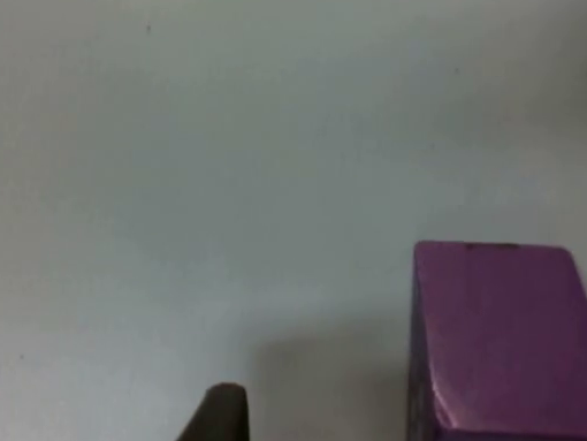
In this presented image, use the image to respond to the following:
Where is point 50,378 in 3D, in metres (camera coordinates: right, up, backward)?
(-0.045, -0.029, -0.130)

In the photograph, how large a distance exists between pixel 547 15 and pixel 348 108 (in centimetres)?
4.0

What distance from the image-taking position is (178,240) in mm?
131

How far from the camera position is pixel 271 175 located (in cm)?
13.1

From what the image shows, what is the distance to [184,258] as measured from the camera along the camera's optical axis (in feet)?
0.429

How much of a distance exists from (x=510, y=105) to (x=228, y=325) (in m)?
0.066

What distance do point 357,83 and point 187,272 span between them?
0.156ft

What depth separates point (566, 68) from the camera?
132mm

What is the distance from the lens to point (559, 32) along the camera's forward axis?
13.2cm

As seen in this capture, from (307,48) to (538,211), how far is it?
0.052 m

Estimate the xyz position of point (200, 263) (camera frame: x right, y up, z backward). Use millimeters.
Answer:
(-17, -8, -131)

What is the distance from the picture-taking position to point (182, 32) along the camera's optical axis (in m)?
0.132

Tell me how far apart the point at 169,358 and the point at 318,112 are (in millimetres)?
54

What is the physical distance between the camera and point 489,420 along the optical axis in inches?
3.89

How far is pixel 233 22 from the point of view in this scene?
0.132 metres

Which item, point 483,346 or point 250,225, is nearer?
point 483,346

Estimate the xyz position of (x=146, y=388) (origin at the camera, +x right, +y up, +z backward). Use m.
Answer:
(-0.027, -0.031, -0.129)

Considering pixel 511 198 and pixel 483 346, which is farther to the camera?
pixel 511 198

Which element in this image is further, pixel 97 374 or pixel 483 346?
pixel 97 374

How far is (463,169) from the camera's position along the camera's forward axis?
5.16 inches
